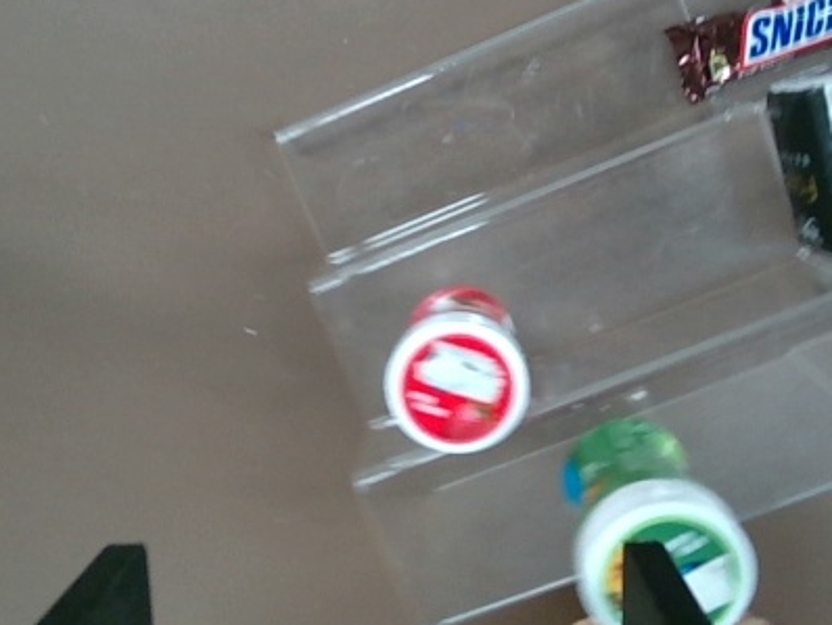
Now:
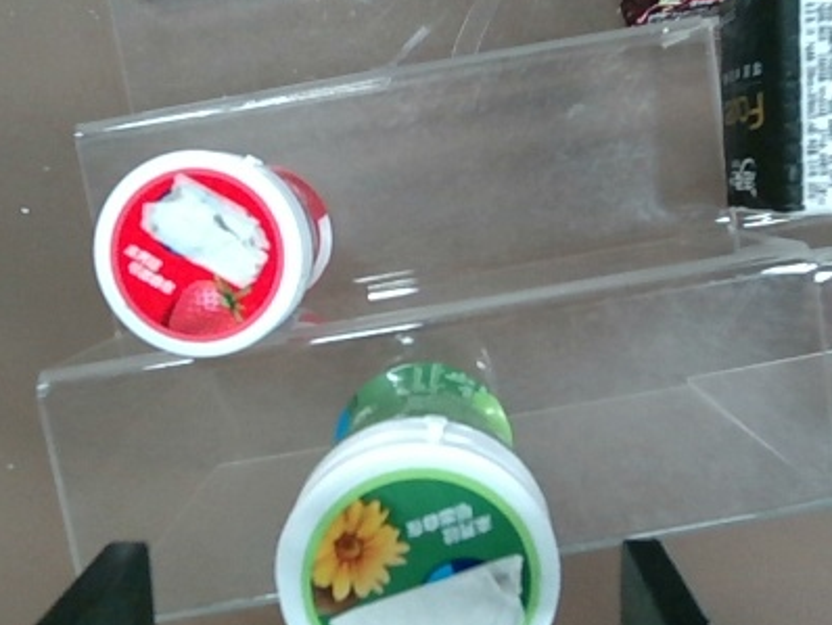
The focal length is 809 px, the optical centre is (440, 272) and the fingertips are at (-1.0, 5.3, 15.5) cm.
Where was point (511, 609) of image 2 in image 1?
[725, 586]
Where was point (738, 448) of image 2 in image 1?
out of view
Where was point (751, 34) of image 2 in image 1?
[796, 133]
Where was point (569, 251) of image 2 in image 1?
[687, 296]
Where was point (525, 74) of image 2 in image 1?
[628, 176]
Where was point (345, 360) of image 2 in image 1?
[558, 426]
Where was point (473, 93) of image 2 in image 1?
[592, 198]
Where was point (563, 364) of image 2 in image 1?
[709, 398]
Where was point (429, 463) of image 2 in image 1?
[659, 513]
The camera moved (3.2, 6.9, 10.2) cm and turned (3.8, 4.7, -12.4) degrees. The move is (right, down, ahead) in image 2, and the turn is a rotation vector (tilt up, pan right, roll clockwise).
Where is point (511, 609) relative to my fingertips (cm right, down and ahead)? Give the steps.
Match in image 1: (725, 586)
Lens distortion: too large to triangulate
Estimated depth: about 15.4 cm
Right of the camera = (x - centre x) * depth / focal length = (511 - 440) * 15.4 / 809 = 1.4 cm
Down from the camera = (y - centre y) * depth / focal length = (609 - 272) * 15.4 / 809 = 6.4 cm
Offset = (right, down, depth) - fingertips = (1.4, 6.4, 15.4) - (-1.0, 5.3, 15.5) = (2.4, 1.1, -0.1) cm
Between the fingers? maybe
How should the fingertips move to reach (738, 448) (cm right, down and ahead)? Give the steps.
Match in image 1: out of view, so can't triangulate
Estimated depth: about 24.2 cm
Right of the camera = (x - centre x) * depth / focal length = (738 - 440) * 24.2 / 809 = 8.9 cm
Down from the camera = (y - centre y) * depth / focal length = (448 - 272) * 24.2 / 809 = 5.3 cm
Offset = (right, down, depth) - fingertips = (8.9, 5.3, 24.2) - (-1.0, 5.3, 15.5) = (9.9, 0.0, 8.7) cm
Between the fingers? no
